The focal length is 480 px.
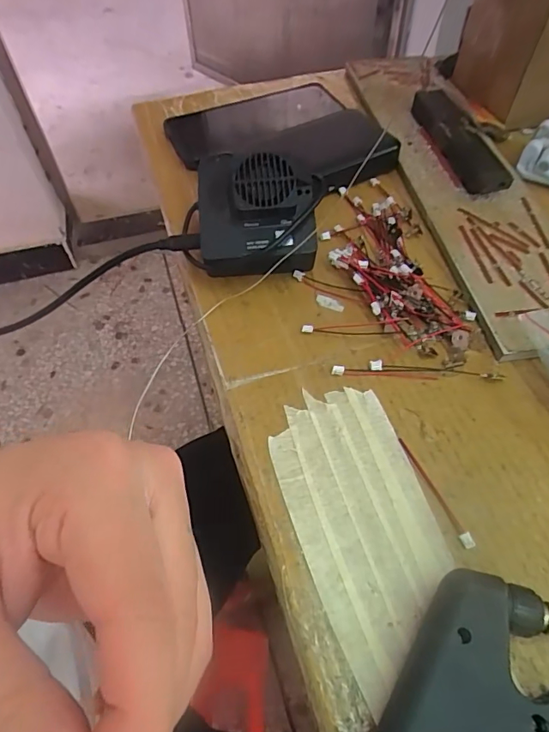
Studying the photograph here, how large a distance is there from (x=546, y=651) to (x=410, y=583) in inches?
2.40

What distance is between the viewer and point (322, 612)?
0.218m

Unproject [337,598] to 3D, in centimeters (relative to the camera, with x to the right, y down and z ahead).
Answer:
(2.9, 10.8, 22.1)

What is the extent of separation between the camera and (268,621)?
0.897 metres

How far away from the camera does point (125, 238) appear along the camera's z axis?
1.506 m

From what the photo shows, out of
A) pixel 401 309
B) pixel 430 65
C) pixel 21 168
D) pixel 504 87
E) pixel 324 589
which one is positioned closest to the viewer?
pixel 324 589

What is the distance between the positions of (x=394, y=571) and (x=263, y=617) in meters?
0.775

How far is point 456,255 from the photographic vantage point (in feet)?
1.126

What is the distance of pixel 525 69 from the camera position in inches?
15.93

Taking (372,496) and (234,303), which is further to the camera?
(234,303)

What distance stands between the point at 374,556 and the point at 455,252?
0.737ft

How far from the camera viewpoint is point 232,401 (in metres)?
0.286

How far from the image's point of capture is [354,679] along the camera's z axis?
20.3 cm

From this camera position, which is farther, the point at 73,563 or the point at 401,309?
the point at 401,309

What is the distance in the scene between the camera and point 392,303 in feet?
1.010

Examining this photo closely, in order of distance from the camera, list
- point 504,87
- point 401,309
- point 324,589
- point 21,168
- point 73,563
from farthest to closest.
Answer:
point 21,168 → point 504,87 → point 401,309 → point 324,589 → point 73,563

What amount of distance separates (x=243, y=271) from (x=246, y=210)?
0.043m

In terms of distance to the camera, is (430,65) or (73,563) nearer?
(73,563)

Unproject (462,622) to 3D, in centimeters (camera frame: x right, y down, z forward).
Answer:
(7.6, 10.3, 19.2)

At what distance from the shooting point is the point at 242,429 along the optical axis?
27.3 centimetres

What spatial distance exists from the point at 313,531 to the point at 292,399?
0.259 feet

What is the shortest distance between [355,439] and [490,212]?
0.223 meters

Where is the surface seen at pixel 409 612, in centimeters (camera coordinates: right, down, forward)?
(6.2, 11.3, 21.8)
